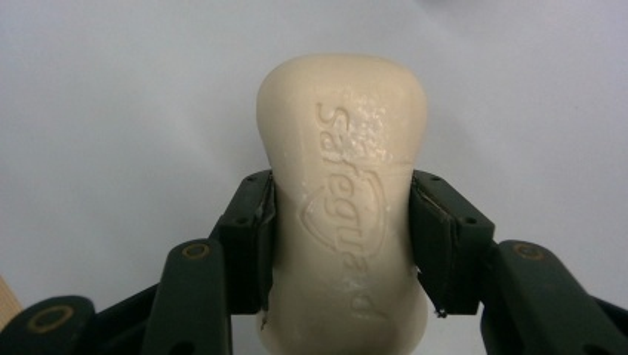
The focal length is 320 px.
Q: Depth order question: does the spot at pixel (289, 262) come after the spot at pixel (520, 45) going away from the camera?
A: No.
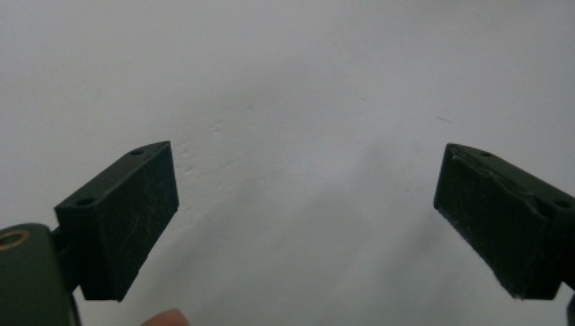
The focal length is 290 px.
Q: Depth order question: does the spot at pixel (297, 211) come after the spot at pixel (452, 25) going away from the camera?
A: No.
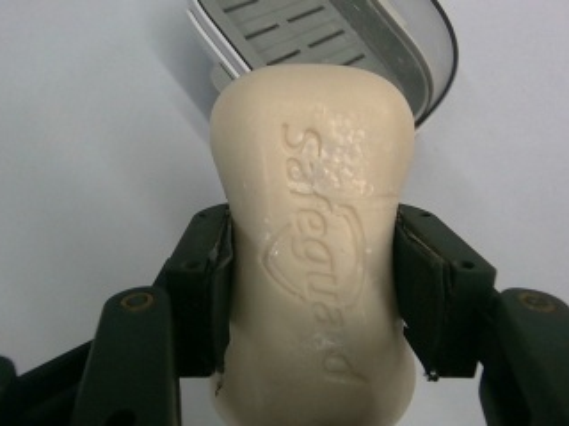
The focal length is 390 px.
Q: Depth order question: does the spot at pixel (237, 272) come after the spot at pixel (447, 125) going away from the camera?
A: No.
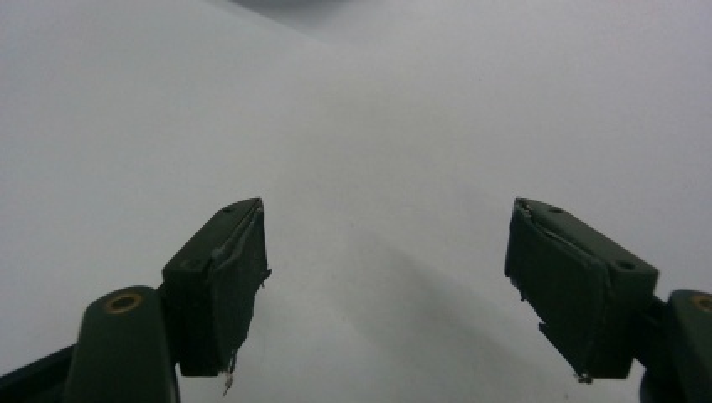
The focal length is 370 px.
Q: Depth order question: does the spot at pixel (195, 123) come after the spot at pixel (313, 329) going away from the camera?
A: Yes.
